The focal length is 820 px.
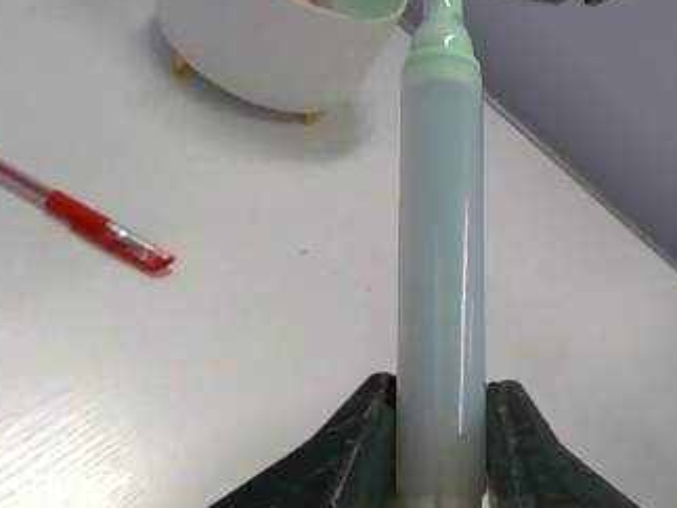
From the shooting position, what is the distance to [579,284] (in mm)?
589

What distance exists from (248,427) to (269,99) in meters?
0.239

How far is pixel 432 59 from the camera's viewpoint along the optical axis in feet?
0.468

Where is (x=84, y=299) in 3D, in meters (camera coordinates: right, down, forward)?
(-0.115, 0.022, 0.401)

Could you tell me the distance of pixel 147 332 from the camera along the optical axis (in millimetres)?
403

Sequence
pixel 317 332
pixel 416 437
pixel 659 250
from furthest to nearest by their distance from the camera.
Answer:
1. pixel 659 250
2. pixel 317 332
3. pixel 416 437

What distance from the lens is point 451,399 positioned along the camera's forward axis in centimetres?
12.4

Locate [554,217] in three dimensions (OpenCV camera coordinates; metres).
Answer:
(0.173, -0.030, 0.642)

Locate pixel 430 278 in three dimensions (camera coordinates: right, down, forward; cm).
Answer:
(1.5, 0.4, 13.1)

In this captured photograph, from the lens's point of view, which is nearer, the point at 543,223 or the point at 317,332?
the point at 317,332

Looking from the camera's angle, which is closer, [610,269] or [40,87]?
[40,87]

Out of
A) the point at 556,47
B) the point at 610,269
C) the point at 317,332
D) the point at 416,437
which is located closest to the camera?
the point at 416,437

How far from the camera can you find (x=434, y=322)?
0.421 feet

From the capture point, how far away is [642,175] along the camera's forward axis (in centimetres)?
72.3

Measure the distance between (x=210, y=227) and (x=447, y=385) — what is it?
35.8 cm

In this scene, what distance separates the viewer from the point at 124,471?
0.348m

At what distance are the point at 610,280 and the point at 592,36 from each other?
0.235m

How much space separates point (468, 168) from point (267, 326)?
30.8 cm

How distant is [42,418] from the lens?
35.1 cm

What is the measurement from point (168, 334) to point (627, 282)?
37.5cm

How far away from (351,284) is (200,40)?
0.176 meters

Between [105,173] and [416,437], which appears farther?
[105,173]

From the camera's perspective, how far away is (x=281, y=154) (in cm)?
54.5
